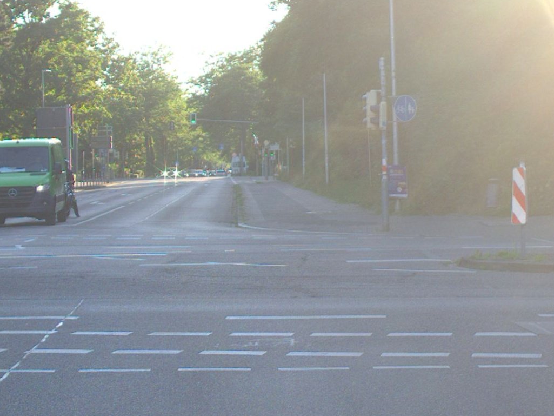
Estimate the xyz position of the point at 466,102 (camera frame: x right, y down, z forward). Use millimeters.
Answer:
(4919, -2721, 48107)

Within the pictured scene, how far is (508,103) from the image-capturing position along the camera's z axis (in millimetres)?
47283

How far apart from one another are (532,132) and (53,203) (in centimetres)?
1246

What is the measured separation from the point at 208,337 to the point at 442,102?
33327mm

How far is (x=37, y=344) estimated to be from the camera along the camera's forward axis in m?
15.6

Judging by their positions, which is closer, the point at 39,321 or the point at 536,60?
the point at 39,321

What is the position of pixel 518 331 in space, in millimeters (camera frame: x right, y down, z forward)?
(2131, 1086, 16348)

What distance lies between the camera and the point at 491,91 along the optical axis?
47.5 m

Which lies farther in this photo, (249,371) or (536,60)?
(536,60)

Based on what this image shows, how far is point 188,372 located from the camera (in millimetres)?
13454

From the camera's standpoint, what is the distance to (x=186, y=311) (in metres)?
19.0

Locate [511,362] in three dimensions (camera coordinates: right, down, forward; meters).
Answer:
(1.78, 1.16, 14.06)

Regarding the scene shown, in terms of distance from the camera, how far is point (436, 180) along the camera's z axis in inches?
1982

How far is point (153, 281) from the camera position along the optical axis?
916 inches

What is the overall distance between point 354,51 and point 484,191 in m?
11.1

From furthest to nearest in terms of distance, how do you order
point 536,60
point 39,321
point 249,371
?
1. point 536,60
2. point 39,321
3. point 249,371

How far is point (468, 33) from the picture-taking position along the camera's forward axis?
56.5m

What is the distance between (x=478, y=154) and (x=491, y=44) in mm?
2942

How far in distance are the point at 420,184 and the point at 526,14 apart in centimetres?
558

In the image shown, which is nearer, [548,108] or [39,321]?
[39,321]

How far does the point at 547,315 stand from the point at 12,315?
17.4 ft

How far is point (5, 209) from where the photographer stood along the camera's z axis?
1895 inches

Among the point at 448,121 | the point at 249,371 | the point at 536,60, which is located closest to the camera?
the point at 249,371
